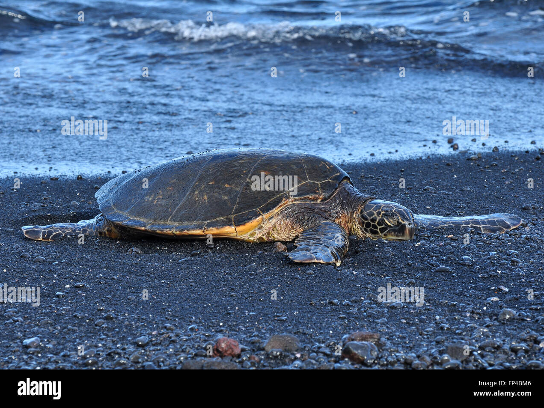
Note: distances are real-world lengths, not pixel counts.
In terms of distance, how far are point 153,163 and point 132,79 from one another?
466cm

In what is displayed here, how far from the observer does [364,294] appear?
3427 mm

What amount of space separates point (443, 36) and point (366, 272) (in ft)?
36.7

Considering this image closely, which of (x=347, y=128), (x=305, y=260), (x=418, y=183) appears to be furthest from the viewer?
(x=347, y=128)

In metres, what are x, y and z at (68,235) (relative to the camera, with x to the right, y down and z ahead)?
(-1.82, 0.28, 4.62)

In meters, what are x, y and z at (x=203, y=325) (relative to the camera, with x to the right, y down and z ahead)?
(-0.41, 0.72, 3.07)

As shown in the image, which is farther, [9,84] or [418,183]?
[9,84]

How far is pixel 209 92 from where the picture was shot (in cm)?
966

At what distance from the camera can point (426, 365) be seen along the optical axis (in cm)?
268

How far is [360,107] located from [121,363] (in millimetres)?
6919

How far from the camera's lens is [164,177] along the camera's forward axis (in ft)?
15.5

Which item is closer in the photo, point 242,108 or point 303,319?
point 303,319

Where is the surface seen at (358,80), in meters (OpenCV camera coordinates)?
(1.73, -2.48, 10.37)

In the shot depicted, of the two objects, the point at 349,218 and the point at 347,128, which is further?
the point at 347,128

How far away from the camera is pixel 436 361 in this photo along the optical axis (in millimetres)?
2707

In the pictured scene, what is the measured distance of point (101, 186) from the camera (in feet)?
18.3

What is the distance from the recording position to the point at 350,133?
767 cm

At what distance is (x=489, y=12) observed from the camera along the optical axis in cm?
1453

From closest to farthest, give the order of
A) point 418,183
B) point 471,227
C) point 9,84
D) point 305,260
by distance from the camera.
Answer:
1. point 305,260
2. point 471,227
3. point 418,183
4. point 9,84

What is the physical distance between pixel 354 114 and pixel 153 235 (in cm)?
490

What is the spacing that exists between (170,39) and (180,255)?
1093 centimetres

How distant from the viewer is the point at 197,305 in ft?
11.0

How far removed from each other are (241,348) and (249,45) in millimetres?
11060
